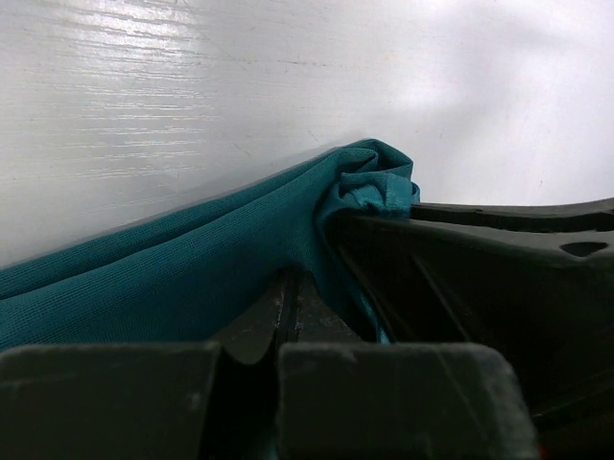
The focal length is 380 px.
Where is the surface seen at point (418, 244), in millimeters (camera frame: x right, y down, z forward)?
(32, 3, 111)

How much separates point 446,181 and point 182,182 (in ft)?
0.492

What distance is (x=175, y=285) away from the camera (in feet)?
0.378

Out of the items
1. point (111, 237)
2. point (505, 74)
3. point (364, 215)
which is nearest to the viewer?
point (111, 237)

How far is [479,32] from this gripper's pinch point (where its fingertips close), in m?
0.146

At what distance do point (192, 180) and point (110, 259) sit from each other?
0.032 m

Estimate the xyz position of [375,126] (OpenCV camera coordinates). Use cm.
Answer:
(2.7, -4.6, 15.6)

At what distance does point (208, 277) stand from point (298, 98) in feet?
0.221

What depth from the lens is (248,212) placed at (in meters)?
0.125

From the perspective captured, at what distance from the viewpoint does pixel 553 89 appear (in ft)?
0.835

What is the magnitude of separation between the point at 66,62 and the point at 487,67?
191 mm

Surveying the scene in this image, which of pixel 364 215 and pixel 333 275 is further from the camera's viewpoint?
pixel 333 275

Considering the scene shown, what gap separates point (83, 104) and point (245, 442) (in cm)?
8.4

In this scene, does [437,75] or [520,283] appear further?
[437,75]

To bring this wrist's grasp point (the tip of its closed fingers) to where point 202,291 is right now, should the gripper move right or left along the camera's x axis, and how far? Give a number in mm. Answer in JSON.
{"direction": "left", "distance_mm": 29}

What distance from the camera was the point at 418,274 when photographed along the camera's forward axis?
11.2 cm

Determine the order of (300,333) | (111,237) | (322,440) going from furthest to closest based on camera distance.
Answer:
1. (111,237)
2. (300,333)
3. (322,440)

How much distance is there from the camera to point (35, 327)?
92 millimetres

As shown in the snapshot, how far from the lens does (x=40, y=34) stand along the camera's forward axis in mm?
80

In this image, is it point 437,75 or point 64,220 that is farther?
point 437,75

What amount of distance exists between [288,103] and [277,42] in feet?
0.062

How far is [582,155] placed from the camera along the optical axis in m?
0.351

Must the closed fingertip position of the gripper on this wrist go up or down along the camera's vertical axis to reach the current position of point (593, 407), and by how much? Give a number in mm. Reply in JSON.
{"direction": "down", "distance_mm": 21}

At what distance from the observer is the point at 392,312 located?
0.405 ft

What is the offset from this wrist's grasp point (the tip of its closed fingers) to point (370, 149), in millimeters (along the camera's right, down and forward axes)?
(30, -51, 2)

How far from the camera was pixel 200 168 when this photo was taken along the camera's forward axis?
0.114 metres

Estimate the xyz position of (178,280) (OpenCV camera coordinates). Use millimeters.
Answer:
(-40, 14, 115)
